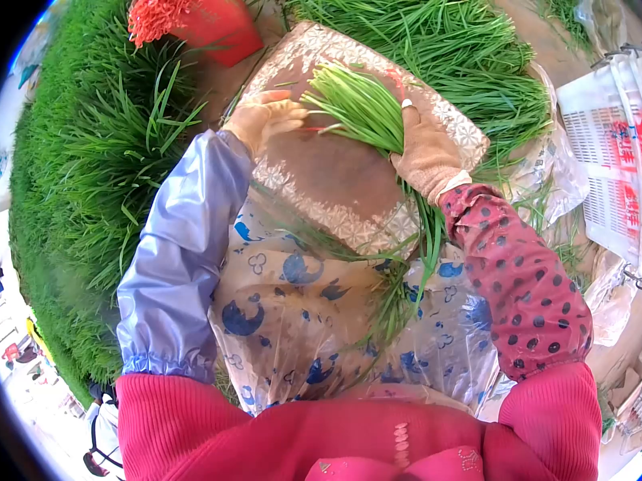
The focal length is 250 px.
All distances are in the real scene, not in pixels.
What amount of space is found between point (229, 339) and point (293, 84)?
1.364 feet

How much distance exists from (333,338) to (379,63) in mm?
453

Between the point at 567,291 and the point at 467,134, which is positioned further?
the point at 467,134

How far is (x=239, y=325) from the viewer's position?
26.9 cm

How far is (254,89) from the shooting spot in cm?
38.6

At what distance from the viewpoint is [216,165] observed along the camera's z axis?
0.256 metres

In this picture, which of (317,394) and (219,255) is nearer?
(219,255)

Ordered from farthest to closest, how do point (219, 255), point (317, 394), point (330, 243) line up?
point (330, 243)
point (317, 394)
point (219, 255)

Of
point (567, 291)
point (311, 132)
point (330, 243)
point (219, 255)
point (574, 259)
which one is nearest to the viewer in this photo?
point (567, 291)

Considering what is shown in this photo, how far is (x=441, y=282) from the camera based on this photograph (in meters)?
0.315

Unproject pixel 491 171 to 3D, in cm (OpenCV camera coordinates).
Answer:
(49.1, -20.2, 56.8)

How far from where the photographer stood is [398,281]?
16.35 inches

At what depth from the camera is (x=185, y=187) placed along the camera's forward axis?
0.822 ft

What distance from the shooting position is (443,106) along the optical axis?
0.339 metres

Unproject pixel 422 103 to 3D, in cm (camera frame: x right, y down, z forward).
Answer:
(16.7, -23.4, 34.5)

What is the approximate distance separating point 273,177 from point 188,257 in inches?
8.91

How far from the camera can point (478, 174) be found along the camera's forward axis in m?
0.567

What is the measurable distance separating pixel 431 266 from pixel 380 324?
0.474 feet

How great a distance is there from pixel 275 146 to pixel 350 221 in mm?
189

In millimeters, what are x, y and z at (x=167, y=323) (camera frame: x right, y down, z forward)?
(-136, 72, 176)

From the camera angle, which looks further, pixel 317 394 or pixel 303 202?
pixel 303 202

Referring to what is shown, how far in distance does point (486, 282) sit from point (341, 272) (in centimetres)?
19.4

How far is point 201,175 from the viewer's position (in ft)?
0.815
